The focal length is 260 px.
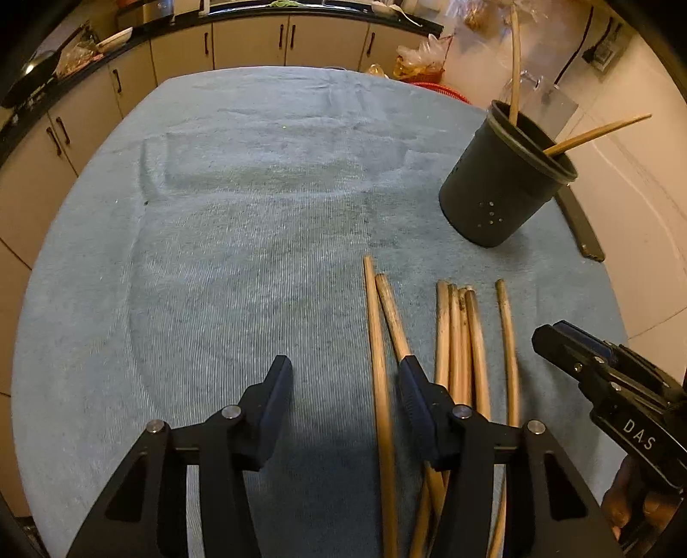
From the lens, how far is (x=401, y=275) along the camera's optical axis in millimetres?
167

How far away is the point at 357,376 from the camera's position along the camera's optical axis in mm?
135

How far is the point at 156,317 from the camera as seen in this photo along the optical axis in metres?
0.125

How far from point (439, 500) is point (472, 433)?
0.082 m

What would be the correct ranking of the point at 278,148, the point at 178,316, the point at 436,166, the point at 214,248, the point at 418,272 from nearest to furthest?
the point at 178,316
the point at 214,248
the point at 418,272
the point at 278,148
the point at 436,166

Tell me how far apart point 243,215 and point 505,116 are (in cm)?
18.4

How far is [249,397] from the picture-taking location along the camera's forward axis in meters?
0.085

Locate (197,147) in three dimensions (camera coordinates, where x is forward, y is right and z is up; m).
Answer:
(0.187, -0.134, 0.136)

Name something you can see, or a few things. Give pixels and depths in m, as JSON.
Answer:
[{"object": "desk", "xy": [258, 180], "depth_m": 0.179}]

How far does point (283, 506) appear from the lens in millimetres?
99

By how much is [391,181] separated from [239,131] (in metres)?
0.153

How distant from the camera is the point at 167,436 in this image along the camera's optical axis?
0.058 m

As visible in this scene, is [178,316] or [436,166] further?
[436,166]

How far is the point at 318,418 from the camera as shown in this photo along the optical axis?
0.402 feet

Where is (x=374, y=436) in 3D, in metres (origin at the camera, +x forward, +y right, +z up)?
(0.123, 0.016, -0.074)

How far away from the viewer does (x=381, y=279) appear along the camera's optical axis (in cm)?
16.0

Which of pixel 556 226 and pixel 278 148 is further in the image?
pixel 556 226

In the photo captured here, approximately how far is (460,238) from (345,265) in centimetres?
10.2
